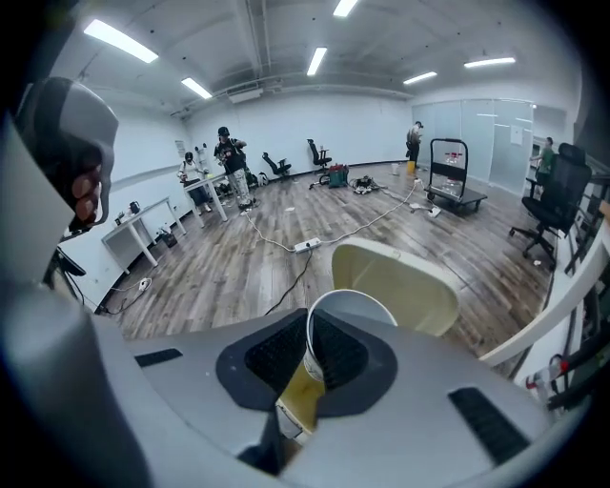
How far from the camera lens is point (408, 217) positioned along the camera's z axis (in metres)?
1.397

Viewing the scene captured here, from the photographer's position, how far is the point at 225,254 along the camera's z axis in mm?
1375

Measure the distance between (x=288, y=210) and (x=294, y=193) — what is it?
0.916 meters

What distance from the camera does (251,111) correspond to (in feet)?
10.979

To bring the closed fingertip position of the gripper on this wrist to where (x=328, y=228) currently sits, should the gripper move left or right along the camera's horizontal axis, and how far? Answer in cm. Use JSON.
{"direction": "right", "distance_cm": 21.1}

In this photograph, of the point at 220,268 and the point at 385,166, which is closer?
the point at 220,268

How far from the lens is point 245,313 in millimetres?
786

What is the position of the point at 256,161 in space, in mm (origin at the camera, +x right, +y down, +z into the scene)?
(-1678, -2497, 4137)

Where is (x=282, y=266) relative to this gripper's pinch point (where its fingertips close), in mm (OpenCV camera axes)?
(-202, 164, 1005)

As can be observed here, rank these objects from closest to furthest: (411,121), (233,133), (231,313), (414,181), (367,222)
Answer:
1. (231,313)
2. (367,222)
3. (414,181)
4. (233,133)
5. (411,121)

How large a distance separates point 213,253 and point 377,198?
2284 mm

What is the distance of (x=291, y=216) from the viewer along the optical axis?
74.87 inches

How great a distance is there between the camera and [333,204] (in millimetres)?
2041

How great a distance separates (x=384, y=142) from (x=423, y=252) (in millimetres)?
5458

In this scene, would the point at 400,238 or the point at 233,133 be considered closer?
the point at 400,238

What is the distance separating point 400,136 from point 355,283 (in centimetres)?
682.7

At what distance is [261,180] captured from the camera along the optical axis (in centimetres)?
431.6

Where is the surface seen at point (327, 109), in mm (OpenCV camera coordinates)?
(596, -4221, 3685)

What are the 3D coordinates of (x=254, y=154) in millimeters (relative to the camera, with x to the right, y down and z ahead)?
(-1752, -2685, 4020)

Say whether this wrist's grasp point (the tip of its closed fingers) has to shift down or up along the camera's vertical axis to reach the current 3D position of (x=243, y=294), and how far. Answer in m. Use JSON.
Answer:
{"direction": "down", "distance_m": 0.338}

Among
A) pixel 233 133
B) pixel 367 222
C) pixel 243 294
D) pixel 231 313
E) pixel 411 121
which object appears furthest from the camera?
pixel 411 121

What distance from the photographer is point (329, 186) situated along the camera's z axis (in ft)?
9.521

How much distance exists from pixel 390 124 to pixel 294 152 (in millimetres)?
3819

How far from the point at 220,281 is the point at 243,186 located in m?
1.960

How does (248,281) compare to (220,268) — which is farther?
(220,268)

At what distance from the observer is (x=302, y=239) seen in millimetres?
1387

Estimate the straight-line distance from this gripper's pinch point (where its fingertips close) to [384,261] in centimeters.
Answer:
11.0
